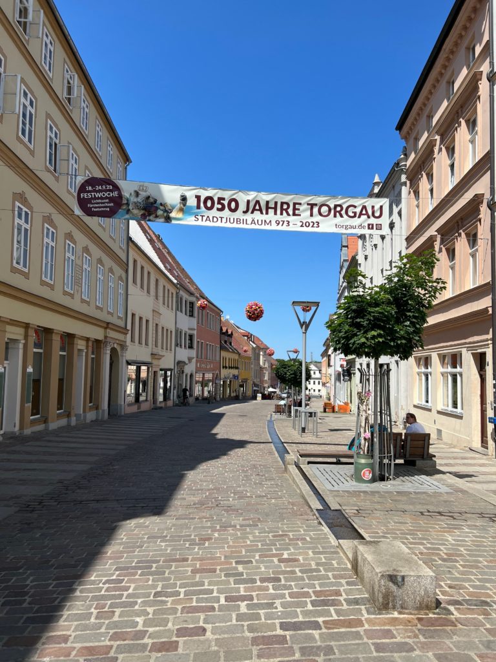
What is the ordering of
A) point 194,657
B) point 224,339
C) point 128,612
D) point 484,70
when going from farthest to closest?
point 224,339 > point 484,70 > point 128,612 > point 194,657

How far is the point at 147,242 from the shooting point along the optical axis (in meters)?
41.6

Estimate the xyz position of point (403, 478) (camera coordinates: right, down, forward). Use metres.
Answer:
(2.95, 2.78, 10.48)

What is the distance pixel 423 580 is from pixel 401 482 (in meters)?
5.92

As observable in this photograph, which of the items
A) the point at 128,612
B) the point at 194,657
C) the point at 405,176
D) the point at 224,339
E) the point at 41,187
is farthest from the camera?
the point at 224,339

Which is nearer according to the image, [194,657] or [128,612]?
[194,657]

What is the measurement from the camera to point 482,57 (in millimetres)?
14953

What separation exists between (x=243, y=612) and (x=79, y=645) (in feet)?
4.00

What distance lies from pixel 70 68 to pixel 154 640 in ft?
69.3

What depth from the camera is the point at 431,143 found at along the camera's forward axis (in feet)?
64.5

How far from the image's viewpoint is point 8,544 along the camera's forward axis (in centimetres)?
613

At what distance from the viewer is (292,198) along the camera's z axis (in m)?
10.5

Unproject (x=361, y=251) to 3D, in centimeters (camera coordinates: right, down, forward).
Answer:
(766, -532, 3731)

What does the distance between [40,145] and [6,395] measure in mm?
7805

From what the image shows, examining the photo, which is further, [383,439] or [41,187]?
[41,187]

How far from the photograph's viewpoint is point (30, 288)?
16.8 metres

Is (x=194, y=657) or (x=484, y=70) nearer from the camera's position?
(x=194, y=657)

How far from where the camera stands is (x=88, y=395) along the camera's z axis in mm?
23609

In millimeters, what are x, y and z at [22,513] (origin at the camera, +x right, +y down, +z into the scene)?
(-3058, 2478, 7539)

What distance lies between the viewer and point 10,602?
4473mm

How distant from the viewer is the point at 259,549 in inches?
231

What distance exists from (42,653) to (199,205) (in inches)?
317

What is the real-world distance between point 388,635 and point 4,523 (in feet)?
16.8
